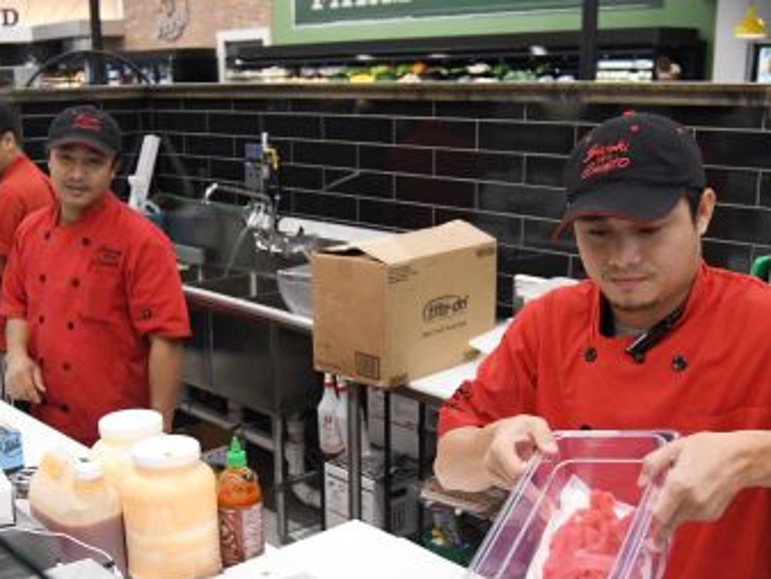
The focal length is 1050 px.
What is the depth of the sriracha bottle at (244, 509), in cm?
177.4
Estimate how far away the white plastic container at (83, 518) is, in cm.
165.7
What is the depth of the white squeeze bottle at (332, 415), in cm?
367.0
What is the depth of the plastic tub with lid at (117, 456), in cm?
171.0
